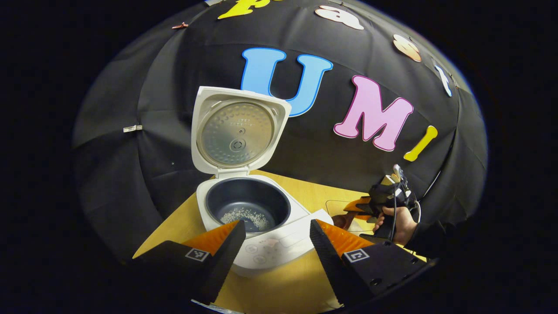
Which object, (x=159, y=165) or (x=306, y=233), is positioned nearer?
(x=306, y=233)

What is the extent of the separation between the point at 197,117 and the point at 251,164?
22.7 centimetres

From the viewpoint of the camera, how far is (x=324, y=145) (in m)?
0.576

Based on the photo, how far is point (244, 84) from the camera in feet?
1.453

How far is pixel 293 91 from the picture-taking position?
1.470ft

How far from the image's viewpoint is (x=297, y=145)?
59.5 cm

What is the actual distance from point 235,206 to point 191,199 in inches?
7.28

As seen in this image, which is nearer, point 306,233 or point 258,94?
point 306,233

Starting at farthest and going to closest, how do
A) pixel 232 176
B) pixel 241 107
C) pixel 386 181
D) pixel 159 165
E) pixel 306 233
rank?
pixel 386 181
pixel 159 165
pixel 232 176
pixel 241 107
pixel 306 233

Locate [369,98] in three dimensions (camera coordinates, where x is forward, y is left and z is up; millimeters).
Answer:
(407, -356, 277)

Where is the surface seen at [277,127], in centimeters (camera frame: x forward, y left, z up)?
(38.0, 0.4, 10.4)

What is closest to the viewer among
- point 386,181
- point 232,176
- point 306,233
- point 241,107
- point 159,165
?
point 306,233

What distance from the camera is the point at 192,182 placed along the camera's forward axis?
0.693 meters

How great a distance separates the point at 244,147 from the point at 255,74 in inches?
12.76

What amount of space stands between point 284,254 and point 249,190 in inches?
10.87

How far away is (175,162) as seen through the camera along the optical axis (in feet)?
1.923

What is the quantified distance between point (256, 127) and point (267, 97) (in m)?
0.091

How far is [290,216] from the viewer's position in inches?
11.57

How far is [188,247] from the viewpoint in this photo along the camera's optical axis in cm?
6.4

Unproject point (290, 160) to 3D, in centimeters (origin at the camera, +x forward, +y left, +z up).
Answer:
(65.4, -5.6, 0.3)

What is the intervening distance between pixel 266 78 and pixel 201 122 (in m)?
0.325

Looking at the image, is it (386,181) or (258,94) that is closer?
(258,94)

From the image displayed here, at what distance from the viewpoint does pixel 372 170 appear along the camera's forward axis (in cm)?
62.6
